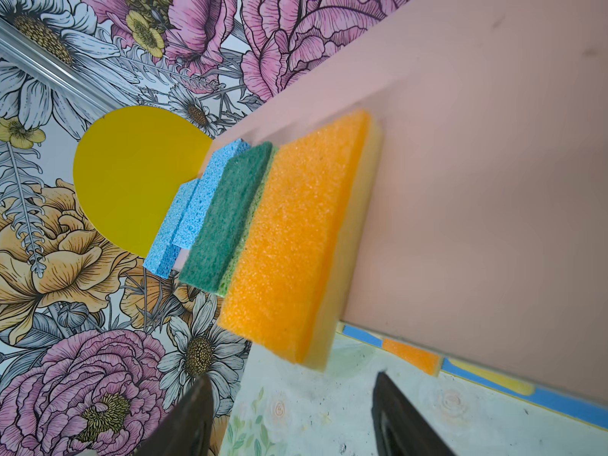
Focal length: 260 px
Find the depth of point (208, 88).
[A] 81.1 cm [B] 48.0 cm
Answer: B
Figure out whether point (562, 209) or point (340, 442) is nearer the camera.
[A] point (340, 442) [B] point (562, 209)
Answer: B
how far away is point (168, 257) from the camera in this shot
[A] 13.9 cm [B] 29.4 cm
Answer: B
How much farther off is point (46, 38) than point (152, 158)?
[A] 5.5 cm [B] 11.9 cm
Answer: B
what depth is point (3, 366) at
[A] 43.9 cm [B] 24.1 cm [C] 80.2 cm [D] 146.4 cm
Answer: A
Point (208, 88) to point (562, 209), how far?
[A] 34.0 cm [B] 82.8 cm [C] 53.1 cm
Answer: C
